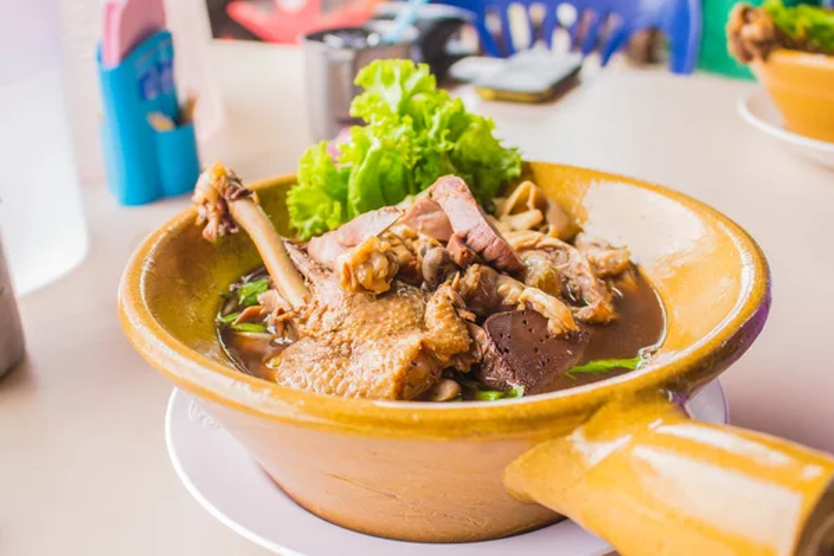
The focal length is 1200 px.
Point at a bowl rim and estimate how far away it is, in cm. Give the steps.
Pixel: (441, 413)
Edge pixels: (152, 363), (758, 330)
Apparent size = √((758 − 152)² + (363 − 330)²) = 607 px
Physical size ≈ 15.9 cm
Distance = focal length × physical size / apparent size = 1200 × 15.9 / 607 = 31.4 cm
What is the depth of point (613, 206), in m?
0.45
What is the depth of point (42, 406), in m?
0.42
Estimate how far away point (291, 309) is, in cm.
39.4
